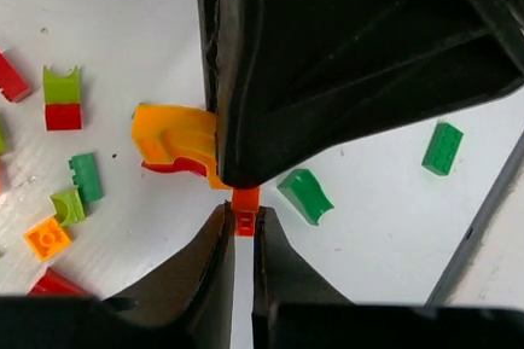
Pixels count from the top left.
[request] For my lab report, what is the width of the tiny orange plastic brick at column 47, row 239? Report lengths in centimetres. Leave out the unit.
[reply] 1.6
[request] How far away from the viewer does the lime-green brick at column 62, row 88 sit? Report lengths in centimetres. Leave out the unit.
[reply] 22.2
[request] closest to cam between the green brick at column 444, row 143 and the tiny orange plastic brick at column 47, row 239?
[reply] tiny orange plastic brick
